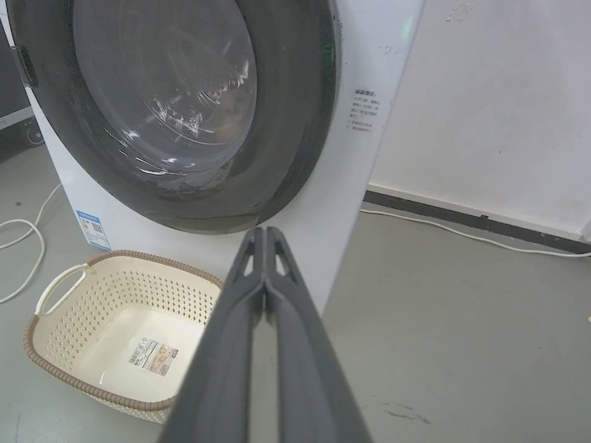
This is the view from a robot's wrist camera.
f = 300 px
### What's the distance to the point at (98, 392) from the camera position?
about 366 mm

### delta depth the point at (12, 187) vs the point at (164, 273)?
about 329 mm

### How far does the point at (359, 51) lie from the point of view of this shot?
about 320 mm

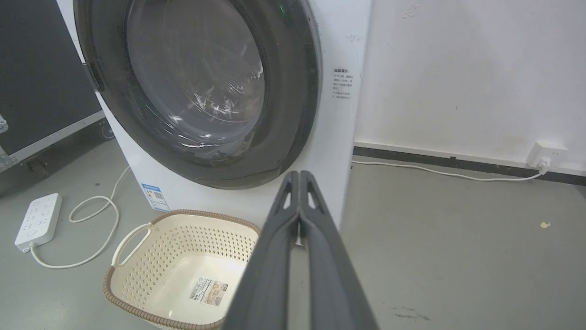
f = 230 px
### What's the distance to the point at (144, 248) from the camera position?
about 539 mm

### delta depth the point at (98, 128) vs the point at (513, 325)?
about 723 mm

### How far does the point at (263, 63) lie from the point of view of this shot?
about 352 mm

